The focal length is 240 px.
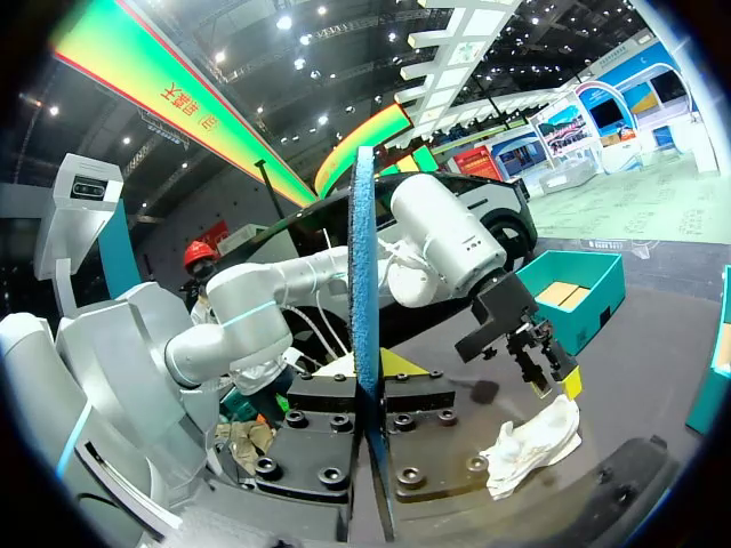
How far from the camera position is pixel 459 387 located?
58.7 centimetres

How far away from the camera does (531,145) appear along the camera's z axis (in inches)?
233.21

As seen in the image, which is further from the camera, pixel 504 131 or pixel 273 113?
pixel 504 131

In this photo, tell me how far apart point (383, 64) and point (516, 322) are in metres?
7.104

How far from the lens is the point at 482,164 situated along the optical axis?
652.2 centimetres

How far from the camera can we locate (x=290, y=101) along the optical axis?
16.295ft

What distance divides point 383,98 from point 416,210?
7637 mm

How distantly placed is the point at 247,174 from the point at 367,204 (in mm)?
7400

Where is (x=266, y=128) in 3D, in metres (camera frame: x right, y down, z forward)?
(-2.833, -3.663, 5.420)

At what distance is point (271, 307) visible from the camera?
0.411 m

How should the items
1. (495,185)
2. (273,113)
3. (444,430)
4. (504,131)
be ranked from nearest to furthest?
1. (444,430)
2. (495,185)
3. (273,113)
4. (504,131)

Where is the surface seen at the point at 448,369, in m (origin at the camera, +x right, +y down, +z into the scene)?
(0.249, 0.342, 0.700)

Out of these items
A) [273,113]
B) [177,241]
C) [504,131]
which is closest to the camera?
[273,113]

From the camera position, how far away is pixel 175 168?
15.054 feet

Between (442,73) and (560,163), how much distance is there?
435.7 centimetres

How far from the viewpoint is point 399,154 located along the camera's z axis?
6.545m

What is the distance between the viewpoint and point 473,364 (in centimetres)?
65.0

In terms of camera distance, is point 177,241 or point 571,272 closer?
point 571,272

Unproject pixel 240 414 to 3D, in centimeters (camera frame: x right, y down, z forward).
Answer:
(-133.0, 154.9, 184.7)

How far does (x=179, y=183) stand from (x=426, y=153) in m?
7.367

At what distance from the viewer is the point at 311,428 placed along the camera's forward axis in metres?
0.066

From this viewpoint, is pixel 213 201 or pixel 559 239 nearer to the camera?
pixel 559 239

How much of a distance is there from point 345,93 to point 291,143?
2180 millimetres
